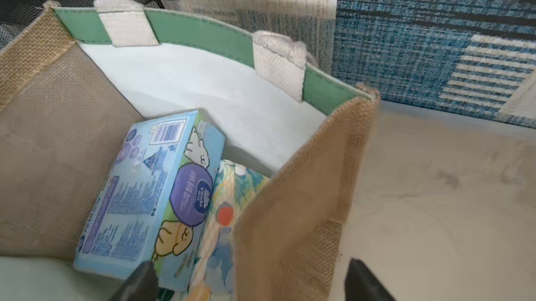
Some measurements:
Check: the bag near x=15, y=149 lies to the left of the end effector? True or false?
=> true
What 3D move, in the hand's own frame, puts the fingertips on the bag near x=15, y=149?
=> left: 0.181 metres, down: 0.037 metres, forward: 0.128 metres
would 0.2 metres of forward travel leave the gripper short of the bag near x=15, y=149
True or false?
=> false
